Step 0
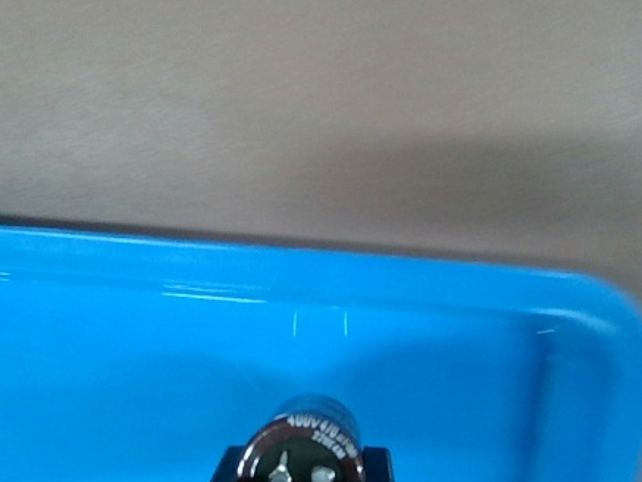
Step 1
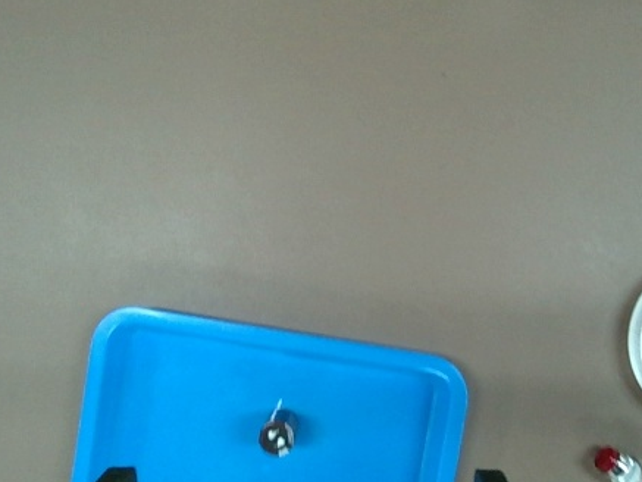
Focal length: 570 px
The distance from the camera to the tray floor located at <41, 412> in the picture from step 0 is 21.8 cm.
